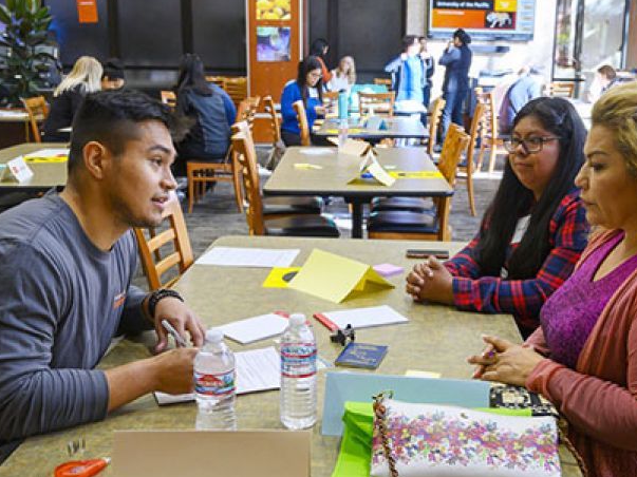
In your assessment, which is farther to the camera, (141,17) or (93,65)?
(141,17)

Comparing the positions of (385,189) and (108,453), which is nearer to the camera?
(108,453)

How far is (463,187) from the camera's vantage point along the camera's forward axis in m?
7.76

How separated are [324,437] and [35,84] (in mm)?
7598

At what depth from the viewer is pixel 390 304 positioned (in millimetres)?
2019

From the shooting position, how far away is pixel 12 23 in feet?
25.8

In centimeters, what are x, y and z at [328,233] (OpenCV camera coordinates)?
(5, -2, 407)

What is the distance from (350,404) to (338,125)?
5.27 meters

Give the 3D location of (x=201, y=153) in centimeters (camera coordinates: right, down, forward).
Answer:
(-96, -70, 645)

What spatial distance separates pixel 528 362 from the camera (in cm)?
146

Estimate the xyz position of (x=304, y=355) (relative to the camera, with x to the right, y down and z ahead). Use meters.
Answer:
(-0.02, 0.21, 1.40)

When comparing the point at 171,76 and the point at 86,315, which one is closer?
the point at 86,315

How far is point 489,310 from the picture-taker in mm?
1953

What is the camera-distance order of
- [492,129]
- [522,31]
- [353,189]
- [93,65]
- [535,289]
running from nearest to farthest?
[535,289] < [353,189] < [93,65] < [492,129] < [522,31]

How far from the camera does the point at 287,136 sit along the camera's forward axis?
6996 millimetres

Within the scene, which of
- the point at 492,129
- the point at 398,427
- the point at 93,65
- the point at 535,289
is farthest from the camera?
the point at 492,129

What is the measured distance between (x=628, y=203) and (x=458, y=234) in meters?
4.36

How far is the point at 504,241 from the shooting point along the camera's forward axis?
7.53 ft

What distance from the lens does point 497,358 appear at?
1.53 metres

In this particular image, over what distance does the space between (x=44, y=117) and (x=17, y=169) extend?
344 cm

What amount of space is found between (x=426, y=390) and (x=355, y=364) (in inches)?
11.6

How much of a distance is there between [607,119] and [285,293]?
3.37 ft

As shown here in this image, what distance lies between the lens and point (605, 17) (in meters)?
12.4
